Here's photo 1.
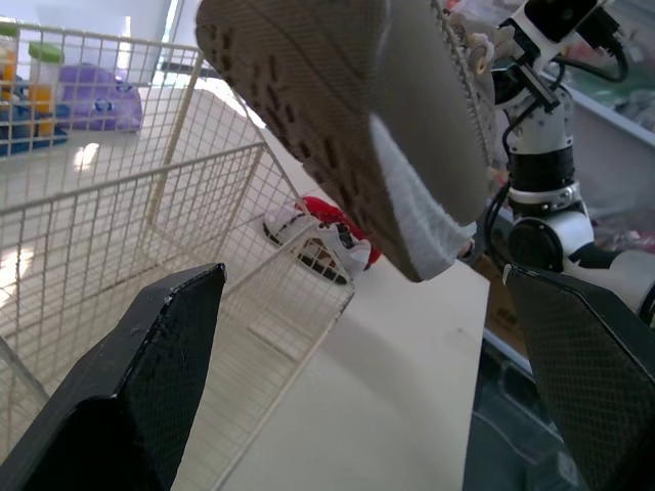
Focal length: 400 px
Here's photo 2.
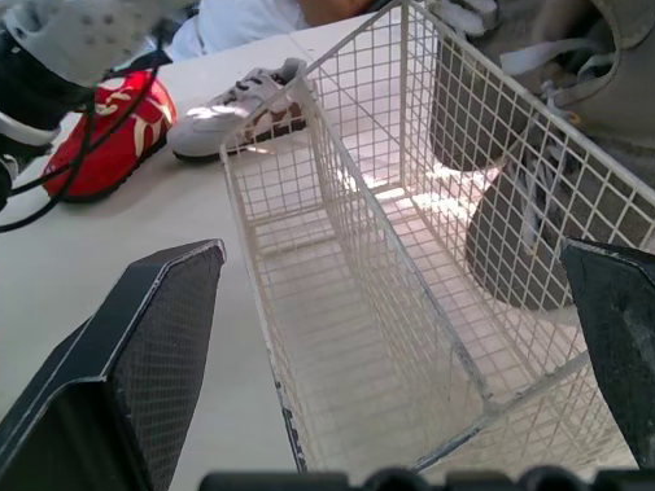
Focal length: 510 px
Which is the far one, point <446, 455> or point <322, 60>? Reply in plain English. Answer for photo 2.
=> Looks like point <322, 60>.
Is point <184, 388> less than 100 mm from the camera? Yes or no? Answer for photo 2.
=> yes
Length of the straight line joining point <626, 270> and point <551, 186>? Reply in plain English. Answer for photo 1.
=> The distance is about 103 mm.
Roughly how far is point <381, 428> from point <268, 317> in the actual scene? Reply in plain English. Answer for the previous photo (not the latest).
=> Around 165 mm.
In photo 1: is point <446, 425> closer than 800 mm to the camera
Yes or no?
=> yes
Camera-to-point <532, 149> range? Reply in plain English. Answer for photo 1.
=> Around 391 mm.
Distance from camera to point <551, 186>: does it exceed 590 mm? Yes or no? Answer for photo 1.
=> no
